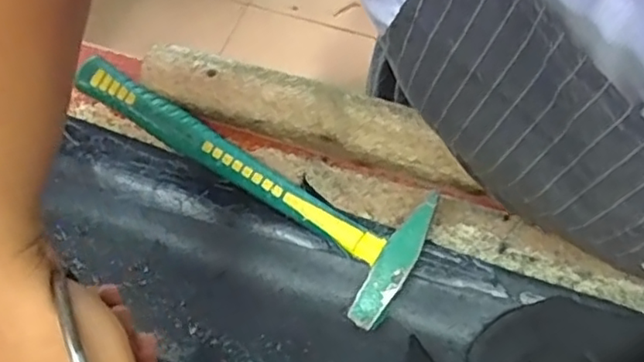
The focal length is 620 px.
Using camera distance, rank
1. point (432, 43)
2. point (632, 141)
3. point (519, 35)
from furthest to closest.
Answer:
point (432, 43), point (519, 35), point (632, 141)

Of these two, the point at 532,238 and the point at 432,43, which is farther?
the point at 532,238

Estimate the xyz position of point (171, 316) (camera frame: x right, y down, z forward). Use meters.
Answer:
(-0.105, 0.095, 0.432)

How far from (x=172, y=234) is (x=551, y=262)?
10.56 inches

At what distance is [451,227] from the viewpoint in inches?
17.28

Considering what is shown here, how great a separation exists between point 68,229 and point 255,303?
0.155 metres

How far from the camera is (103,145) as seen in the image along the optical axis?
0.476 meters

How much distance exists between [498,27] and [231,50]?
1589 millimetres

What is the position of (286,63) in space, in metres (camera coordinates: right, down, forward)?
(-0.101, -0.329, 1.732)

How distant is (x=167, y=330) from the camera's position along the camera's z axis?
42.9 cm

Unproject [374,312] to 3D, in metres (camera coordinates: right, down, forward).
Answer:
(0.034, 0.086, 0.401)

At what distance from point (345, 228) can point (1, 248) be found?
0.226 m

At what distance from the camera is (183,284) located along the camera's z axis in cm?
44.1

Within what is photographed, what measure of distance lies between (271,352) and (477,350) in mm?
136

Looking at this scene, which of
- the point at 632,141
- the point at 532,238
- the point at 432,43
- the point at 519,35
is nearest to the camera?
the point at 632,141

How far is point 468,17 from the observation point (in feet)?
0.824

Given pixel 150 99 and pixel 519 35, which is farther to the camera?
pixel 150 99

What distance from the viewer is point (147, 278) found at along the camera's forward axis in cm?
44.6

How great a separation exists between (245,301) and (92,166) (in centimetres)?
16.2

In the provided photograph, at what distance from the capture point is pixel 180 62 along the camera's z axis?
47.2 centimetres

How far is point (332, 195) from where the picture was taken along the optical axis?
454mm

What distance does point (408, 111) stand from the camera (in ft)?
1.435

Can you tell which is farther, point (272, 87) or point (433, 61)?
point (272, 87)
